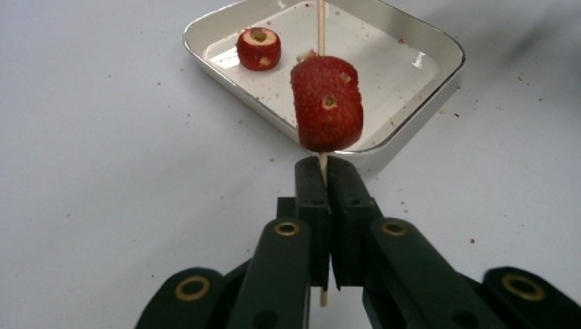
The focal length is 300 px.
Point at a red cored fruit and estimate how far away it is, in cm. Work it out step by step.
Position in the image: (259, 40)
Edge pixels: (237, 49), (280, 49)
Apparent size = 280 - 237 = 43 px
Actual size: about 2.7 cm
Depth = focal length * actual size / apparent size = 300 * 2.7 / 43 = 18.8 cm
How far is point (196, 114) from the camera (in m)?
0.176
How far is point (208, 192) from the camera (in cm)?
14.7
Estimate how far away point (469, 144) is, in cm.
17.9
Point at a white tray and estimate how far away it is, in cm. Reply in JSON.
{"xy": [406, 58], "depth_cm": 22.0}
